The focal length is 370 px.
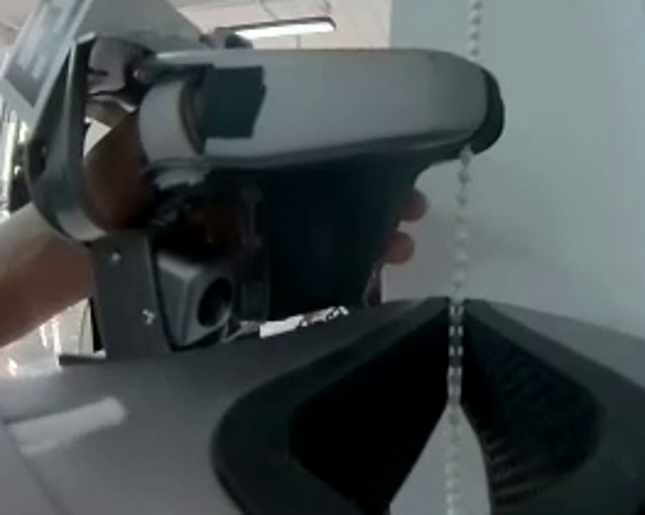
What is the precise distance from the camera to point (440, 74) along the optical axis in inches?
3.57

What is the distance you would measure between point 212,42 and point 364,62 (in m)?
0.09

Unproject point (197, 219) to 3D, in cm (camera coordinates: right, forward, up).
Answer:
(-4.7, 14.5, 1.2)

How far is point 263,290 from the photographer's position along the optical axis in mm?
155

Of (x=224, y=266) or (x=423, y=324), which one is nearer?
(x=423, y=324)

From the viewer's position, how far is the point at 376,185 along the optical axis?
0.13 m

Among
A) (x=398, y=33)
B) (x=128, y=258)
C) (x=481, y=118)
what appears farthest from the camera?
(x=398, y=33)

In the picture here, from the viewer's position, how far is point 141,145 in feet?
0.40

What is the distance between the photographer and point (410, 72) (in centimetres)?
9.2

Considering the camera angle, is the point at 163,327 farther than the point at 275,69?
Yes

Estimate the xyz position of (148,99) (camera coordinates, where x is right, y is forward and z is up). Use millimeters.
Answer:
(-59, 115, 46)

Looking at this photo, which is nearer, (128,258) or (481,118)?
(481,118)

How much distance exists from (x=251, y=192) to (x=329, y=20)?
322.1cm

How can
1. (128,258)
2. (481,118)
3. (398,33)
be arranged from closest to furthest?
(481,118), (128,258), (398,33)

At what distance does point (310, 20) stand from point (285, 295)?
3.30 m

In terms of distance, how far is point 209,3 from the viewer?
2.81 metres

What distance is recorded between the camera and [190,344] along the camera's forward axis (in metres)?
0.14

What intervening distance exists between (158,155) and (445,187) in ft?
0.45

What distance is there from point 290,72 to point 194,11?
3.74 metres

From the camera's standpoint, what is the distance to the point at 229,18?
3082 millimetres

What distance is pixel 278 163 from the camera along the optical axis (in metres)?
0.11

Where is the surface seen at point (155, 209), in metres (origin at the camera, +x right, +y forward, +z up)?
(-0.059, 0.137, 0.014)
